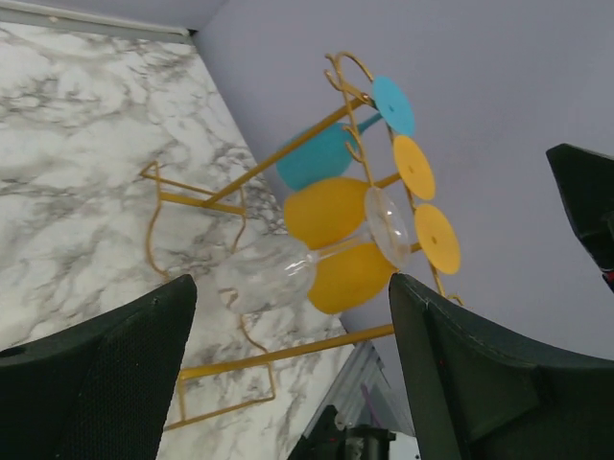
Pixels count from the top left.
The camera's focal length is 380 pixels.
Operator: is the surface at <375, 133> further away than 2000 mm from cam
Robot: Nope.
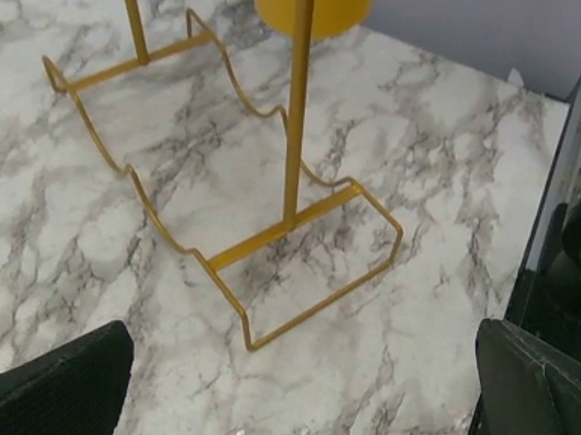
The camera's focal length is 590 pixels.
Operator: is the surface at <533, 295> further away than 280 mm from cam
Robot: Yep.
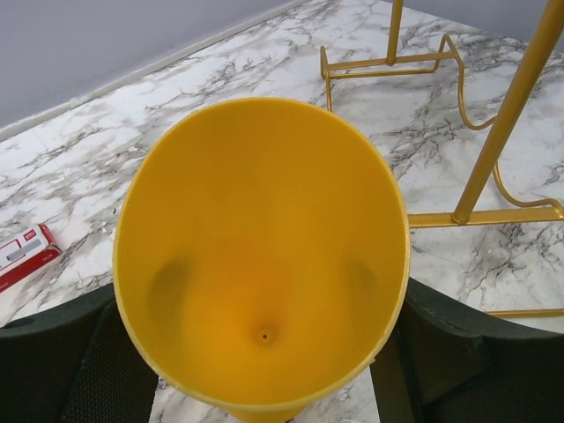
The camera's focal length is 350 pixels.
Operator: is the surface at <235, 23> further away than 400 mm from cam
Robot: Yep.
